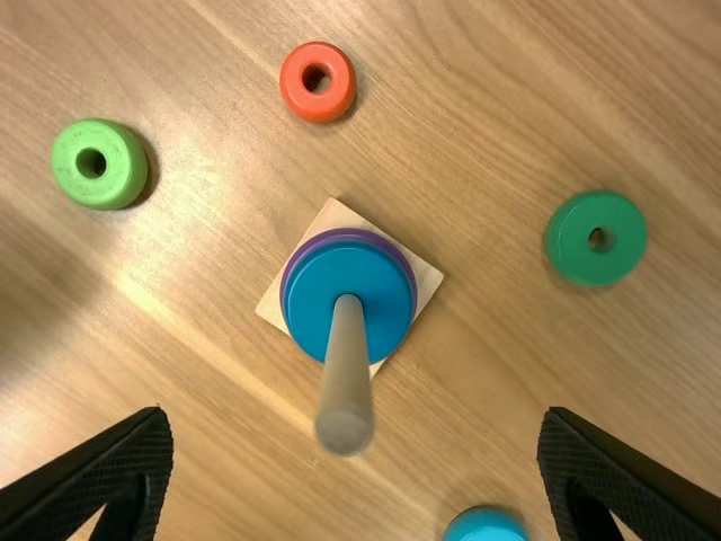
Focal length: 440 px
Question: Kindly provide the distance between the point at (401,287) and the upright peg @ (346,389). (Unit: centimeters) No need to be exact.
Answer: 11 centimeters

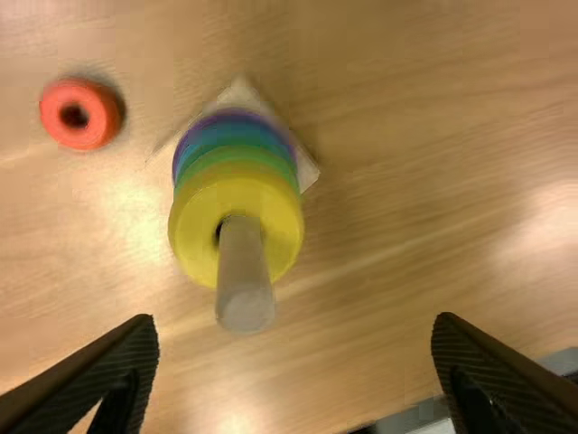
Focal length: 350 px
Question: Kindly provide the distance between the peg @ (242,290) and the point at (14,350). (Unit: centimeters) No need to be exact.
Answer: 30 centimeters

